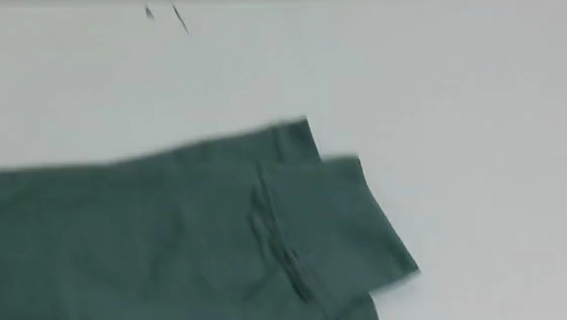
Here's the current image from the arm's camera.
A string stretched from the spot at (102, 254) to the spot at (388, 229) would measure 5.8 inches.
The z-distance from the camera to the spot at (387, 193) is 19.5 inches.
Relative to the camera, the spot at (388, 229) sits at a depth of 18.8 inches.
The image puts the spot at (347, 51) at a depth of 22.1 inches.
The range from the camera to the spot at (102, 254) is 18.1 inches.
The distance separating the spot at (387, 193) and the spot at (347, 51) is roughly 4.3 inches.
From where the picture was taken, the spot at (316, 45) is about 22.2 inches away.
